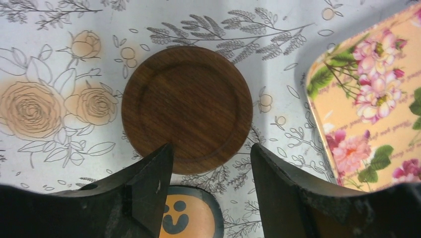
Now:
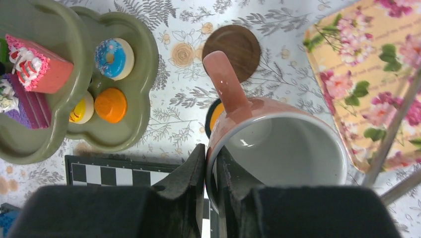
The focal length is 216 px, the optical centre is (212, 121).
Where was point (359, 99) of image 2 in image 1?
[378, 172]
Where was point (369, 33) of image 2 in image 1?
[399, 69]
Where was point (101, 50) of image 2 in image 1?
out of view
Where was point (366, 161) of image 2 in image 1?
out of view
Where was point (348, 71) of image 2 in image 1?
[366, 131]
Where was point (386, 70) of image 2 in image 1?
[417, 128]
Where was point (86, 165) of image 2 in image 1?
out of view
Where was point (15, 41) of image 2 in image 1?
out of view
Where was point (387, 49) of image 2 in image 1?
[420, 96]
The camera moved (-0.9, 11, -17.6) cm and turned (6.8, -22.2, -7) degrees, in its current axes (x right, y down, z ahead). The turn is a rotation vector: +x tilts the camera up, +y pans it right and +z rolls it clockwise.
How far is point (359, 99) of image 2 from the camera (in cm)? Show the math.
In image 1: (378, 172)
Lens distortion: small
Corrected for the turn = (378, 172) rotated by (-6.8, 22.2, 7) degrees = (585, 280)
Shift in x = 585 - 359 = 226 px
Pixels from centre = 585 - 212 = 373 px
Depth = (focal length * move right - pixels from centre * move ahead) / shift = (216 * (-0.9) - 373 * (-17.6)) / 226 = (-194.4 - (-6564.8)) / 226 = 6370.4 / 226 = 28.2 cm
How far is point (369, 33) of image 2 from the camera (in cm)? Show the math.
In image 1: (399, 69)
Lens distortion: small
Corrected for the turn = (399, 69) rotated by (-6.8, 22.2, 7) degrees = (637, 115)
Shift in x = 637 - 369 = 268 px
Pixels from centre = 637 - 212 = 425 px
Depth = (focal length * move right - pixels from centre * move ahead) / shift = (216 * (-0.9) - 425 * (-17.6)) / 268 = (-194.4 - (-7480)) / 268 = 7285.6 / 268 = 27.2 cm
